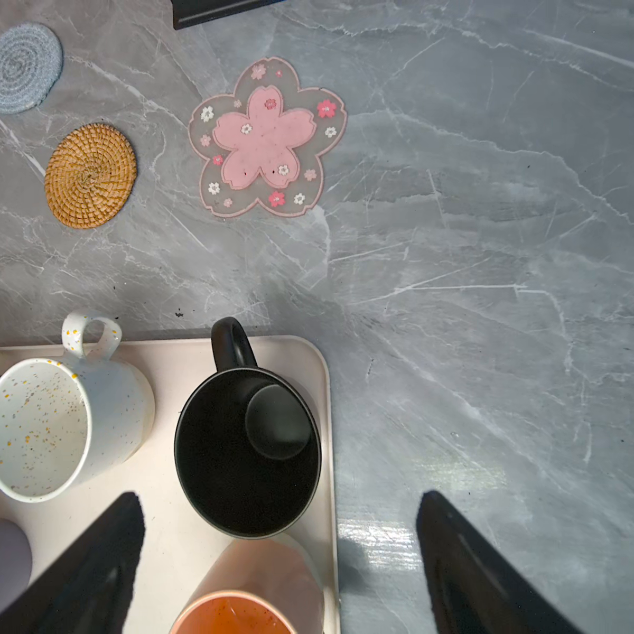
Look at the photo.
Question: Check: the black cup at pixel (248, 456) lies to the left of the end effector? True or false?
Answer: True

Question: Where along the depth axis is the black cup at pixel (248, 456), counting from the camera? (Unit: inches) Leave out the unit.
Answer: 11.1

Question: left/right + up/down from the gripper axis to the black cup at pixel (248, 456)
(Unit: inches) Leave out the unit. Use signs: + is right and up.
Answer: [-0.9, -5.5]

